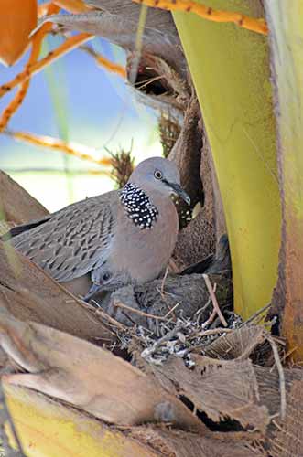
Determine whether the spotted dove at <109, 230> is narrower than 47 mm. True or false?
false
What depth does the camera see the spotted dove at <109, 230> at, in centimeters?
roughly 152.3 cm
